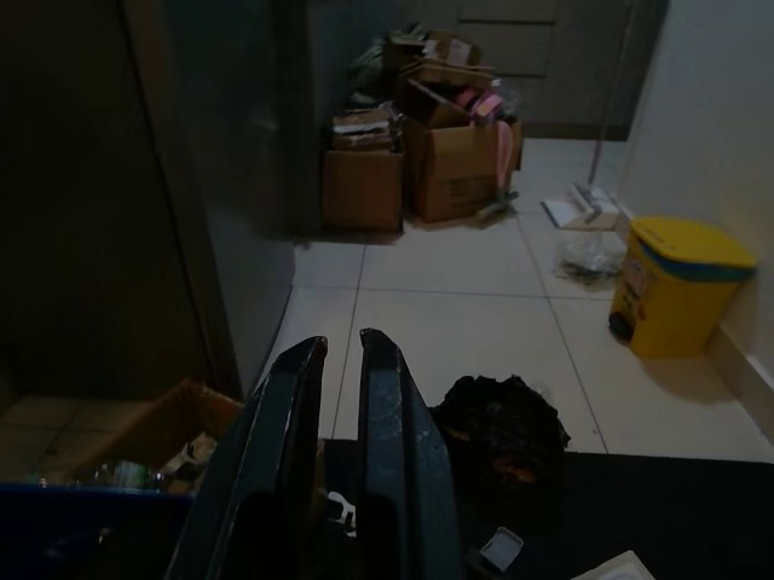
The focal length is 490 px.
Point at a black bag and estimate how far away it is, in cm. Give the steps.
Position in the image: (498, 423)
Opposite edges: (446, 394), (557, 494)
Apparent span = sqrt((557 - 446)**2 + (494 - 394)**2) = 149 px
Actual span ~ 27.6 cm
Distance = focal length * actual span / apparent span = 490 * 27.6 / 149 = 90.8 cm
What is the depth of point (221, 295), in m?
0.89
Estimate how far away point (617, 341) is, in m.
1.31
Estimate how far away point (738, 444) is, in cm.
103.0
